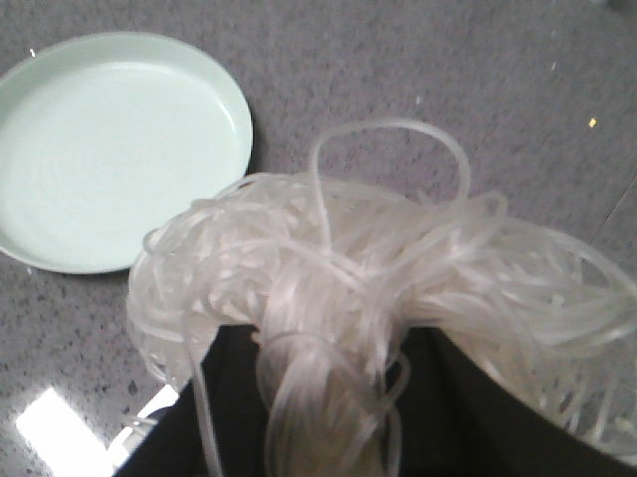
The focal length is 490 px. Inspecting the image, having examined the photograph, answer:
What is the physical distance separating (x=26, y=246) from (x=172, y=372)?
22.0 centimetres

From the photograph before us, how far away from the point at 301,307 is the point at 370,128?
0.288m

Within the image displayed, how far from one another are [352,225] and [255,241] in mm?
24

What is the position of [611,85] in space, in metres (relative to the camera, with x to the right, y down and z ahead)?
(0.246, -0.117, 0.410)

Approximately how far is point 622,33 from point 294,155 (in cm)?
32.6

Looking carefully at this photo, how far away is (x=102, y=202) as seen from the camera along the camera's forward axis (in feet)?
1.061

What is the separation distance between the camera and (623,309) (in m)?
0.167

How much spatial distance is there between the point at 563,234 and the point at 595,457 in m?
0.294

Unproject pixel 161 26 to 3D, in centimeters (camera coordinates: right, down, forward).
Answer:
(-12.5, -16.4, 40.3)

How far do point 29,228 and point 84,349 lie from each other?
0.290 feet

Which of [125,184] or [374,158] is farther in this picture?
[374,158]

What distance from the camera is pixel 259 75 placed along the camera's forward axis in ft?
1.270

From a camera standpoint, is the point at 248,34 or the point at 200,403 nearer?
the point at 200,403

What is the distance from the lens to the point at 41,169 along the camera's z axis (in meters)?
0.331

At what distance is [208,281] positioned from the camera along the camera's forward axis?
12.2cm

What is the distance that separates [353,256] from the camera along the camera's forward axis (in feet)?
0.371

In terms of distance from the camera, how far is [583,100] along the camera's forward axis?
15.74 inches

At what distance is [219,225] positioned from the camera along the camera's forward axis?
5.14 inches

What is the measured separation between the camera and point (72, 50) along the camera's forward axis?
1.190ft

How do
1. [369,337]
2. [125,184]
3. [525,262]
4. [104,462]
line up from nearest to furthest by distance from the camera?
[369,337], [525,262], [104,462], [125,184]

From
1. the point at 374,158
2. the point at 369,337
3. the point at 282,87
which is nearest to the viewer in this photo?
the point at 369,337

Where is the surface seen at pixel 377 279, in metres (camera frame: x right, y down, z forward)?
(0.014, 0.012, 0.108)

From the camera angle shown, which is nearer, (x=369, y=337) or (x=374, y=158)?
(x=369, y=337)
